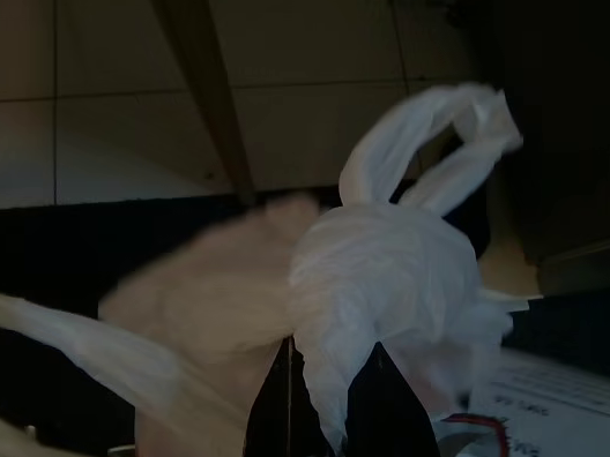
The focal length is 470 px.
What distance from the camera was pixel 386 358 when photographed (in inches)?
3.09

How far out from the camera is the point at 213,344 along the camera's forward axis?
0.113 metres

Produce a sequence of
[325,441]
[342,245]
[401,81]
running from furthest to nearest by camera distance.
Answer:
[401,81]
[342,245]
[325,441]

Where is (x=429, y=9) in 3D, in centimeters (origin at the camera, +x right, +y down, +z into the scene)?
(23.0, -40.7, 87.8)

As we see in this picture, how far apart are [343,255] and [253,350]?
3.2 centimetres

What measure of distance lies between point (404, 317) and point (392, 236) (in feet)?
0.059

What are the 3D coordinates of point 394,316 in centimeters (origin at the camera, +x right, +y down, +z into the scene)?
(1.7, 1.7, 9.1)

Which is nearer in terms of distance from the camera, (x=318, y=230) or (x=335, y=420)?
(x=335, y=420)

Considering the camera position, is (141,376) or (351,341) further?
(141,376)

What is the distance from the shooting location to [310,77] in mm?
817

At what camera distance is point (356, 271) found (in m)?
0.089

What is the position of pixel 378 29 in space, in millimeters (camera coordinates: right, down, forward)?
(132, -361, 853)

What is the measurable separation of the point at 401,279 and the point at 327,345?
0.086 ft

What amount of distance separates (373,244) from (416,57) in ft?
2.752

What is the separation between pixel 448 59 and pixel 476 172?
0.810 m

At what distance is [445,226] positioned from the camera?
12.0 cm

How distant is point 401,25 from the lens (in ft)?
2.826

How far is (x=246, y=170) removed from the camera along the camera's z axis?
63.8 cm

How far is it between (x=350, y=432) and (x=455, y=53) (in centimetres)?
90.9

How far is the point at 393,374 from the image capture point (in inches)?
3.01

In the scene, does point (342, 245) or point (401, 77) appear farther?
point (401, 77)

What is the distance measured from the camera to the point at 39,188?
2.320 ft

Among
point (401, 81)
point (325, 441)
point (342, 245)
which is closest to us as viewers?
point (325, 441)
